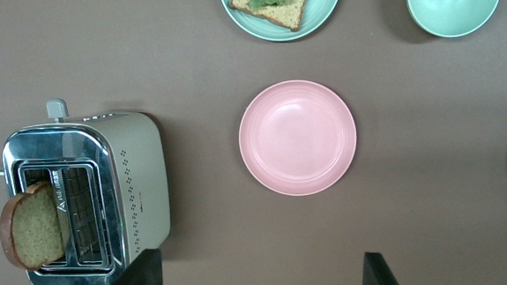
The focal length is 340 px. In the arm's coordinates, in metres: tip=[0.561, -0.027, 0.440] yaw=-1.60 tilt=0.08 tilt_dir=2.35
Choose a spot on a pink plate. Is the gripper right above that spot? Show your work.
Pink plate: pixel (298, 138)
Where the gripper would land: (293, 140)
Offset right in the picture ≈ 0.010 m
Offset up in the picture ≈ 0.003 m
Picture right, in the arm's axes = (cos(yaw), sin(yaw)) = (cos(-1.60), sin(-1.60)) = (-0.029, -1.000)
Picture up, in the arm's axes = (-sin(yaw), cos(yaw)) = (1.000, -0.029)
Move = offset right × picture right + offset up × picture up = 0.010 × (-0.029, -1.000) + 0.003 × (1.000, -0.029) = (0.003, -0.010) m
Target = tip + move = (0.561, -0.027) + (0.003, -0.010) = (0.564, -0.037) m
Distance to move = √(0.003² + (-0.010)²) = 0.010 m
Lined up (within 0.02 m)? 0.010 < 0.02, so yes
